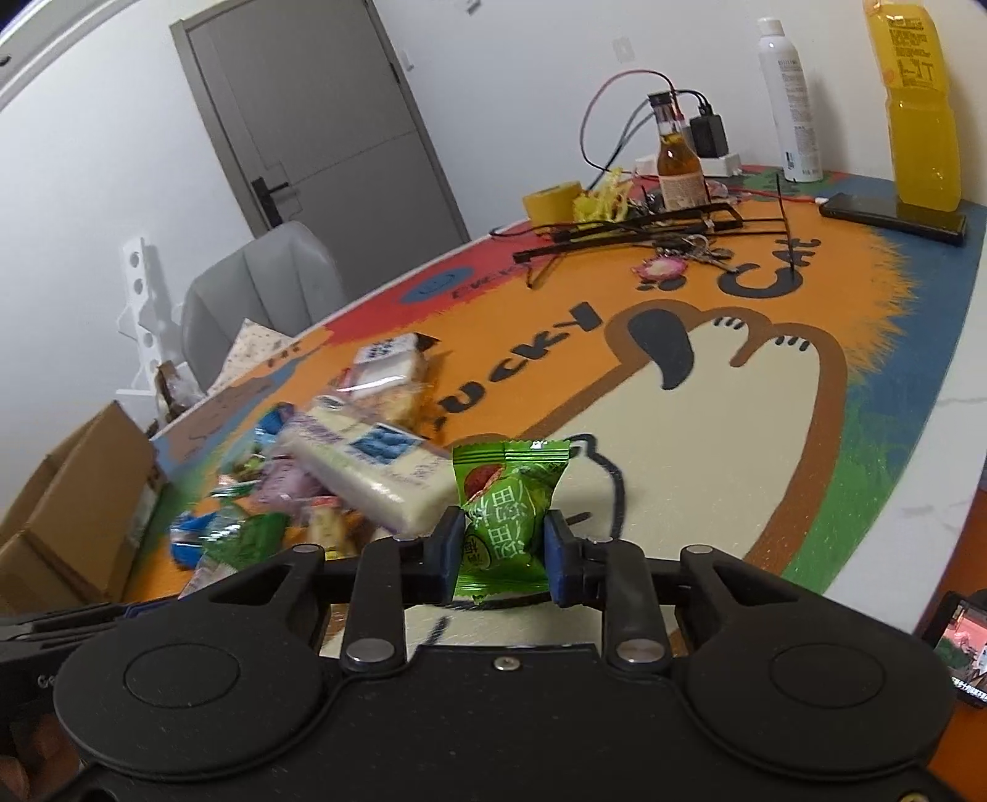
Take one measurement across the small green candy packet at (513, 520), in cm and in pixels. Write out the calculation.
Real size ≈ 4.8 cm
Edge pixels: (510, 441), (516, 592)
Size in the image = √((516 − 510)² + (592 − 441)²) = 151 px
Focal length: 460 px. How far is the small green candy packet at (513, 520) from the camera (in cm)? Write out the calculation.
Depth = focal length × real size / size in the image = 460 × 4.8 / 151 = 14.6 cm
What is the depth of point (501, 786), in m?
0.035
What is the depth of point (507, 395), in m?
0.286
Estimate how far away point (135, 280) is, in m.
1.414
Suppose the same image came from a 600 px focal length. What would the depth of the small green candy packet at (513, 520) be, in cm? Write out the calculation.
Depth = focal length × real size / size in the image = 600 × 4.8 / 151 = 19.1 cm
